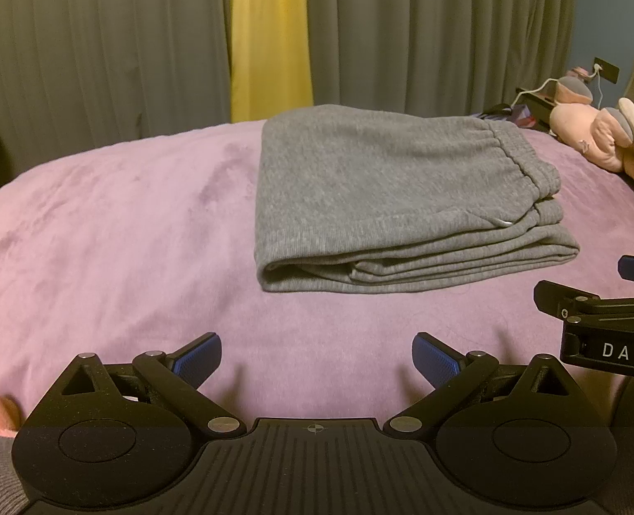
Depth comparison of pixel (163, 176) and pixel (305, 380): the farther is pixel (163, 176).
In camera coordinates, pixel (349, 22) has a depth of 842 mm.
Pixel (288, 309) is at a depth of 210 mm.
Measured in 3D, the distance from pixel (288, 309) to pixel (213, 418) is 148 mm.
Measured from the camera, the farther of pixel (213, 418) and pixel (442, 364) is pixel (442, 364).
Pixel (410, 21) appears at a camera distance of 855 mm.
